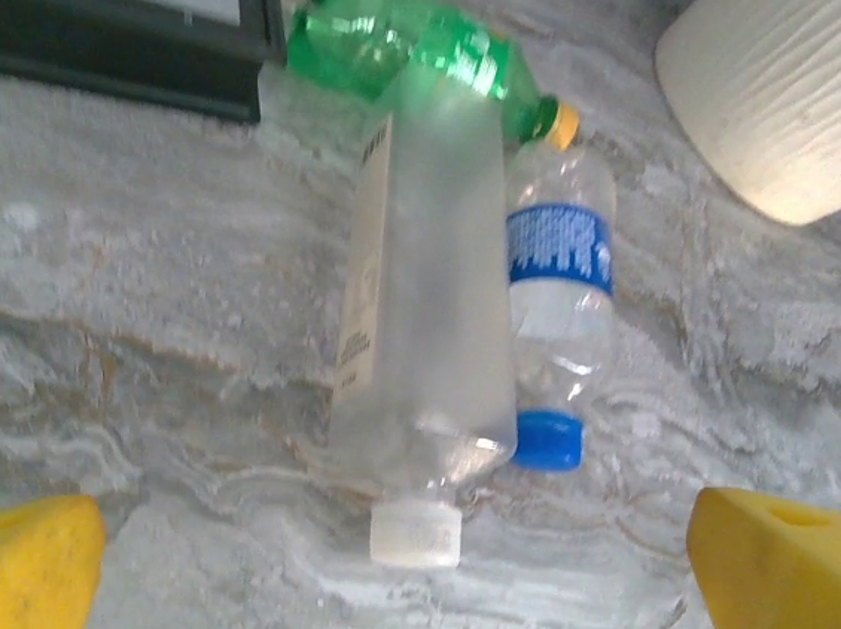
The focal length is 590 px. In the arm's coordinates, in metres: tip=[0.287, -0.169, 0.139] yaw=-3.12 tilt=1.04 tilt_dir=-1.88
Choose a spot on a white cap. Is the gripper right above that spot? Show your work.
White cap: at (414, 534)
Going straight down, the gripper lands at: (207, 577)
Offset right in the image ≈ 0.054 m
Offset up in the image ≈ 0.013 m
Image right, in the arm's axes = (cos(yaw), sin(yaw)) = (cos(-3.12), sin(-3.12)) = (-1.000, -0.022)
Image up, in the arm's axes = (-sin(yaw), cos(yaw)) = (0.022, -1.000)
Move = offset right × image right + offset up × image up = 0.054 × (-1.000, -0.022) + 0.013 × (0.022, -1.000) = (-0.054, -0.014) m
New position = tip + move = (0.287, -0.169) + (-0.054, -0.014) = (0.233, -0.183) m
Length of the move = √((-0.054)² + (-0.014)²) = 0.056 m
Lined up (within 0.02 m)? 0.056 ≥ 0.02, so no
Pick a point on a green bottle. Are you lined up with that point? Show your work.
Green bottle: at (365, 23)
Going straight down, the gripper lands at: (207, 577)
Offset right in the image ≈ 0.024 m
Offset up in the image ≈ 0.228 m
Image right, in the arm's axes = (cos(yaw), sin(yaw)) = (cos(-3.12), sin(-3.12)) = (-1.000, -0.022)
Image up, in the arm's axes = (-sin(yaw), cos(yaw)) = (0.022, -1.000)
Move = offset right × image right + offset up × image up = 0.024 × (-1.000, -0.022) + 0.228 × (0.022, -1.000) = (-0.019, -0.229) m
New position = tip + move = (0.287, -0.169) + (-0.019, -0.229) = (0.268, -0.398) m
Length of the move = √((-0.019)² + (-0.229)²) = 0.230 m
Lined up (within 0.02 m)? 0.230 ≥ 0.02, so no
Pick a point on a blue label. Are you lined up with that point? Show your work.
Blue label: at (557, 238)
Going straight down, the gripper lands at: (207, 577)
Offset right in the image ≈ 0.118 m
Offset up in the image ≈ 0.136 m
Image right, in the arm's axes = (cos(yaw), sin(yaw)) = (cos(-3.12), sin(-3.12)) = (-1.000, -0.022)
Image up, in the arm's axes = (-sin(yaw), cos(yaw)) = (0.022, -1.000)
Move = offset right × image right + offset up × image up = 0.118 × (-1.000, -0.022) + 0.136 × (0.022, -1.000) = (-0.115, -0.139) m
New position = tip + move = (0.287, -0.169) + (-0.115, -0.139) = (0.172, -0.308) m
Length of the move = √((-0.115)² + (-0.139)²) = 0.180 m
Lined up (within 0.02 m)? 0.180 ≥ 0.02, so no
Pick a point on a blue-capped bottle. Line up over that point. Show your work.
Blue-capped bottle: at (560, 192)
Going straight down, the gripper lands at: (207, 577)
Offset right in the image ≈ 0.125 m
Offset up in the image ≈ 0.164 m
Image right, in the arm's axes = (cos(yaw), sin(yaw)) = (cos(-3.12), sin(-3.12)) = (-1.000, -0.022)
Image up, in the arm's axes = (-sin(yaw), cos(yaw)) = (0.022, -1.000)
Move = offset right × image right + offset up × image up = 0.125 × (-1.000, -0.022) + 0.164 × (0.022, -1.000) = (-0.121, -0.167) m
New position = tip + move = (0.287, -0.169) + (-0.121, -0.167) = (0.166, -0.336) m
Length of the move = √((-0.121)² + (-0.167)²) = 0.206 m
Lined up before the move (within 0.02 m)? 0.206 ≥ 0.02, so no
